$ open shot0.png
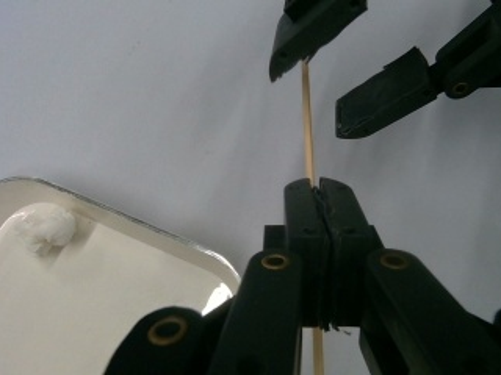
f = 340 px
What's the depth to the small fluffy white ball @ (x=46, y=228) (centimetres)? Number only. 16.3
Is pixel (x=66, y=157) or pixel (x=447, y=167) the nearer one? pixel (x=447, y=167)
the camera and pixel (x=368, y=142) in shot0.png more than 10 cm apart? Yes
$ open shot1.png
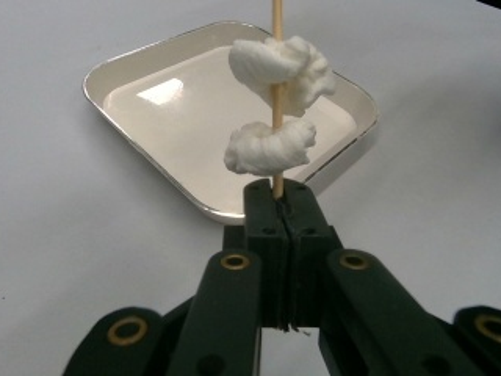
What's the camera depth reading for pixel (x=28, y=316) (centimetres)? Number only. 13.5
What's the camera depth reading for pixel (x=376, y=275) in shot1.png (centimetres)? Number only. 6.7
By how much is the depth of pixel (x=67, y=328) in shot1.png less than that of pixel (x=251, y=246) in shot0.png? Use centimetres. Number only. 3.2
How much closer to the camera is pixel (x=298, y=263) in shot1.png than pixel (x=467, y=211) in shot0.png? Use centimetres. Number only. 7.9
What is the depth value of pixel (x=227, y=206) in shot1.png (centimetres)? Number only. 18.1
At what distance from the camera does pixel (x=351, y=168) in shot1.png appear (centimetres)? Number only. 21.6
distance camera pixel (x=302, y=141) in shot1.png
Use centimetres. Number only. 8.5
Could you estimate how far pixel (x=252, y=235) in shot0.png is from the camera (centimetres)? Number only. 16.8
